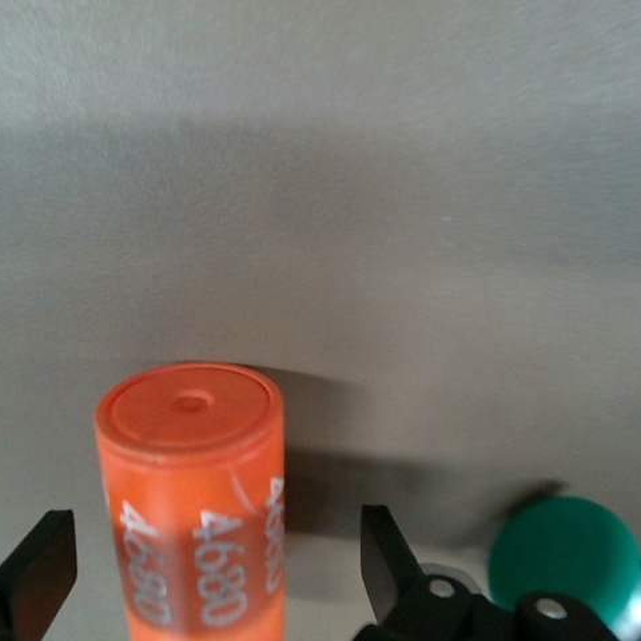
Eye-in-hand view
**Question:** Sideways move to line up with the green cap, please.
Options: 89 mm right | 89 mm left
**Answer:** 89 mm right

